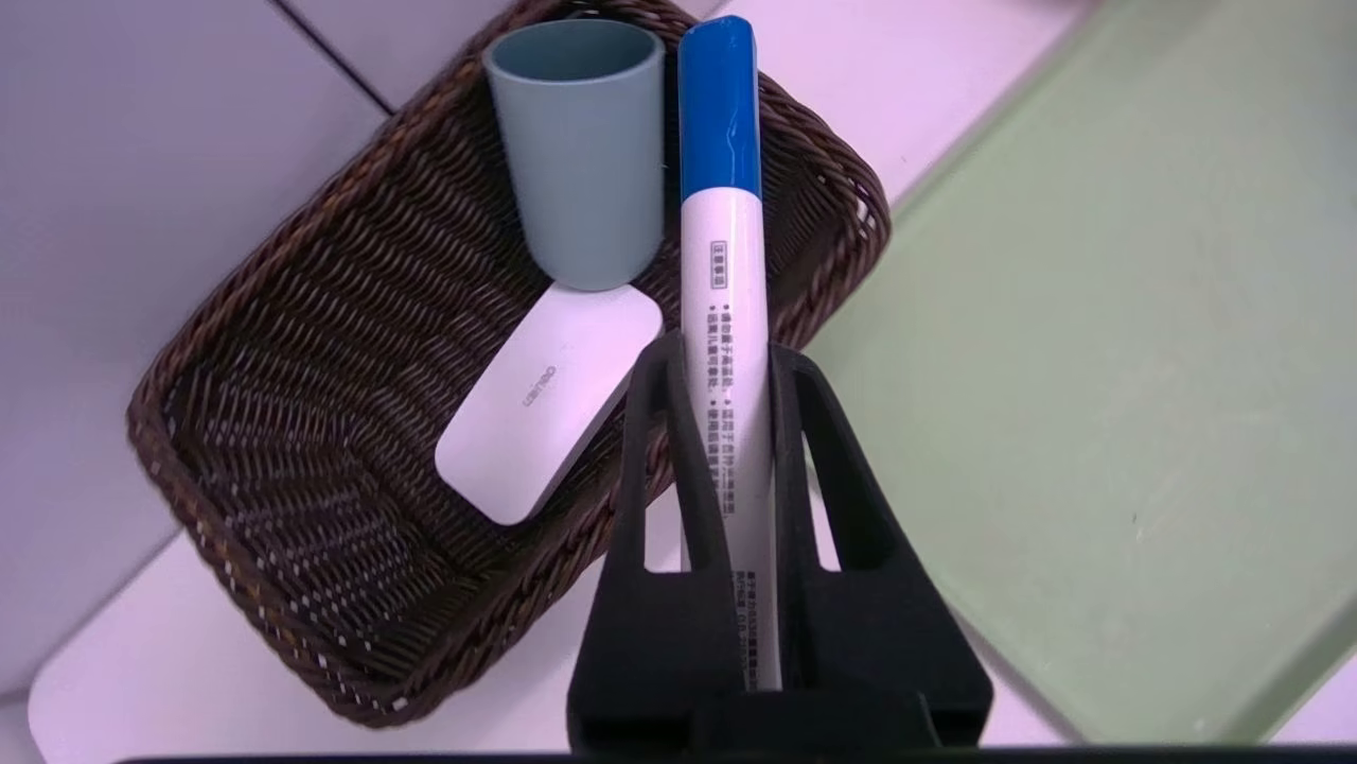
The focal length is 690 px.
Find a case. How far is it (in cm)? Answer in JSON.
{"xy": [546, 404], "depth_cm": 32.9}
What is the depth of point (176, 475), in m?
0.29
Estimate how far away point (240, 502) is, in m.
0.30
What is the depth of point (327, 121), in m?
0.29
